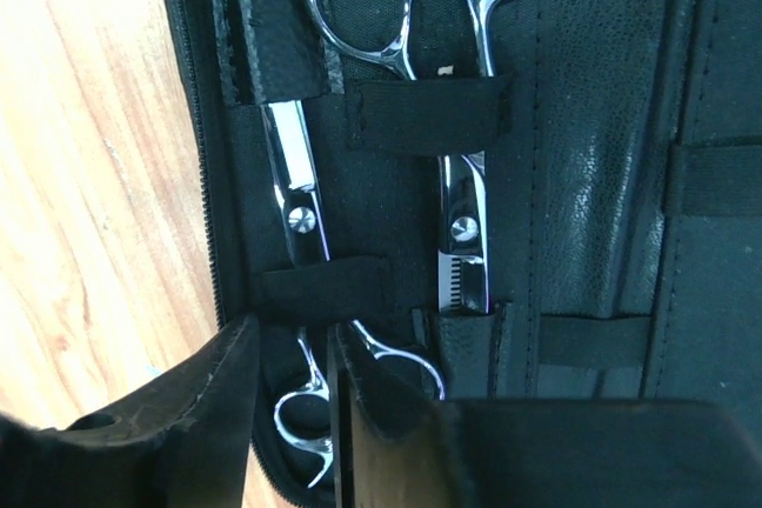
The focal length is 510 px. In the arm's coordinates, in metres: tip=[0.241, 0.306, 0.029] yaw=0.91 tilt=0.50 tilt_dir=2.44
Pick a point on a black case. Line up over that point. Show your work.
Black case: pixel (650, 153)
Spot straight below the gripper: (291, 324)
Error right in the picture ≈ 0.091 m
Error up in the picture ≈ 0.052 m
Picture right, in the arm's axes = (cos(yaw), sin(yaw)) = (cos(0.91), sin(0.91)) = (0.614, 0.790)
Picture up, in the arm's axes = (-sin(yaw), cos(yaw)) = (-0.790, 0.614)
Move = error right × picture right + error up × picture up = 0.091 × (0.614, 0.790) + 0.052 × (-0.790, 0.614) = (0.015, 0.104) m
New position = tip + move = (0.241, 0.306) + (0.015, 0.104) = (0.256, 0.410) m
Length of the move = √(0.015² + 0.104²) = 0.105 m
Already lined up (within 0.02 m)? 0.105 ≥ 0.02, so no
